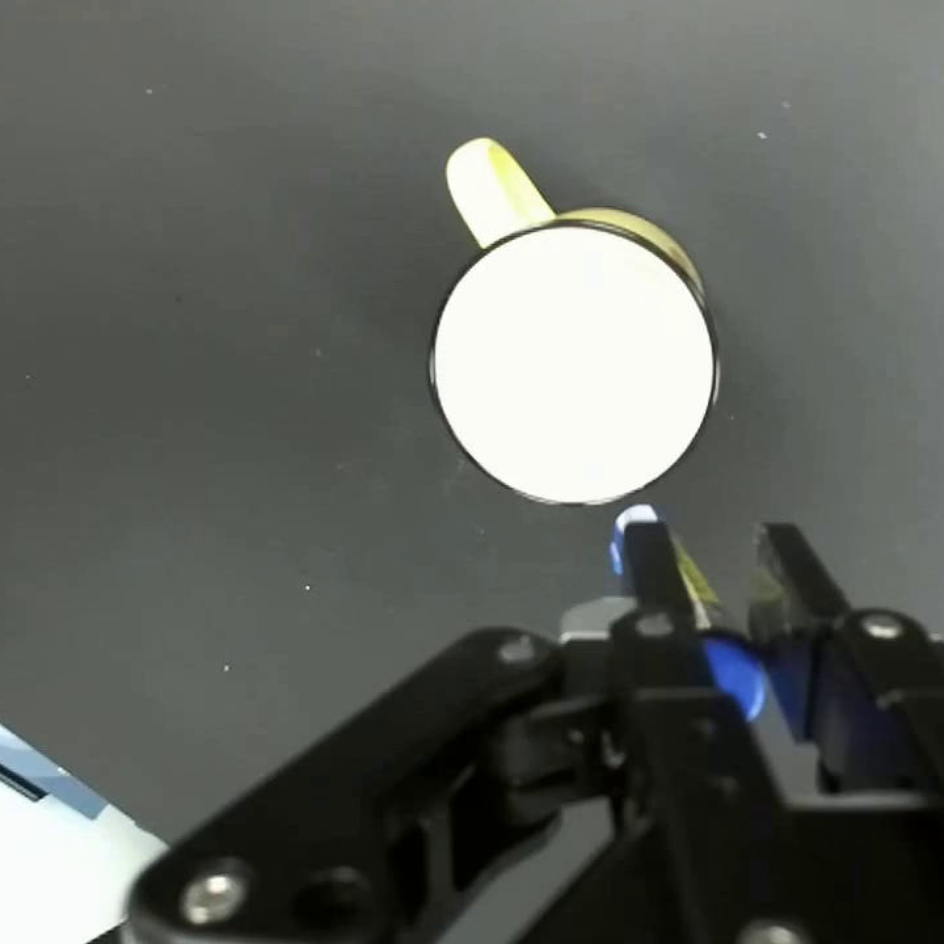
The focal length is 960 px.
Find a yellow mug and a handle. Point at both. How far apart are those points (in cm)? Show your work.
Yellow mug: at (572, 349), depth ≈ 30.7 cm
Handle: at (502, 205), depth ≈ 30.7 cm
Offset in the image plane ≈ 5.1 cm
Depth offset = 30.7 − 30.7 = 0.0 cm
Straight-line distance = √(offset in the image plane² + depth offset²) = √(5.1² + 0.0²) = 5.1 cm
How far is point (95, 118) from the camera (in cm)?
39.4
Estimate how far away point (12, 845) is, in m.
1.069
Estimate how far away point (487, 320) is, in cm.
30.9
